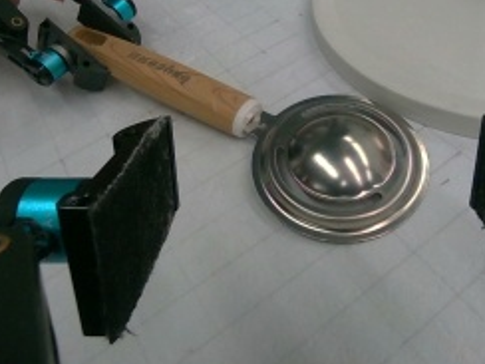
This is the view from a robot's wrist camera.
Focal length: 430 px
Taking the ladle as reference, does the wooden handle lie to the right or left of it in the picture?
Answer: Left.
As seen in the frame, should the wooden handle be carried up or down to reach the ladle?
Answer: Down.
